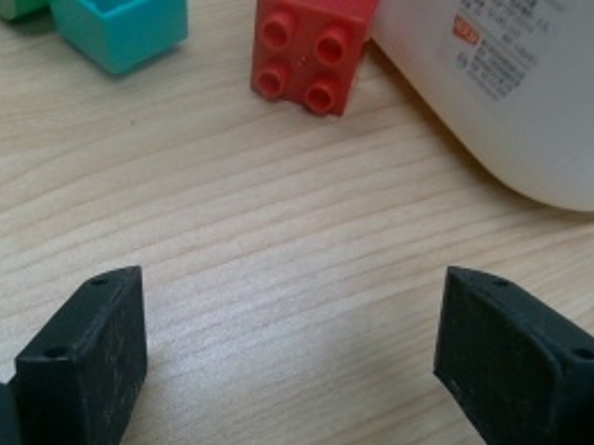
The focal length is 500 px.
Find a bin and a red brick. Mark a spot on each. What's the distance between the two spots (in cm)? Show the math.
Bin: at (560, 92), depth ≈ 10.8 cm
Red brick: at (313, 53), depth ≈ 14.2 cm
Gap in the image plane ≈ 5.5 cm
Depth gap = 14.2 − 10.8 = 3.4 cm
Total distance = √(gap in the image plane² + depth gap²) = √(5.5² + 3.4²) = 6.5 cm
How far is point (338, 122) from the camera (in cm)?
15.6
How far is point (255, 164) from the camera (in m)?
0.145
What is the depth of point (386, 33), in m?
0.155
